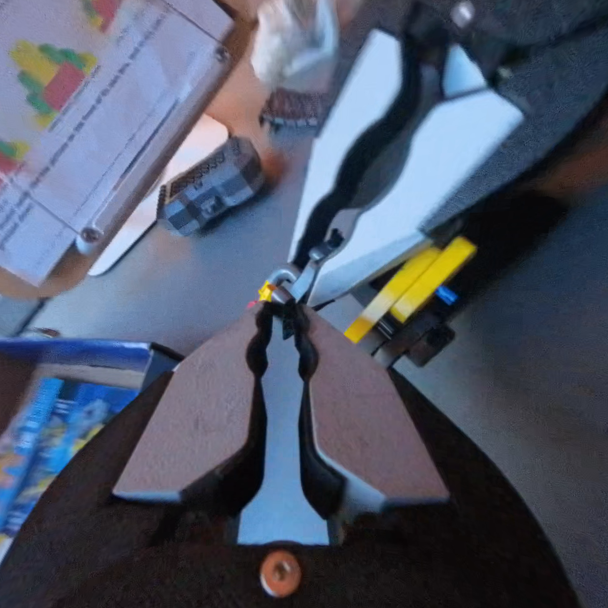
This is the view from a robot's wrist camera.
The distance from the camera to the surface at x=8, y=206 is 24.8 centimetres.
The Euclidean distance from the surface at x=226, y=431 to the surface at x=400, y=197 measures 9.9 centimetres.
Of the surface at x=296, y=60 and the surface at x=400, y=197, the more remote from the camera is the surface at x=296, y=60.
From the viewpoint of this photo, the surface at x=277, y=211 is 30.3 centimetres away.
Of the surface at x=310, y=154 and the surface at x=389, y=305, the one sitting further away is the surface at x=310, y=154.
The surface at x=226, y=431 is at a depth of 7.3 centimetres.
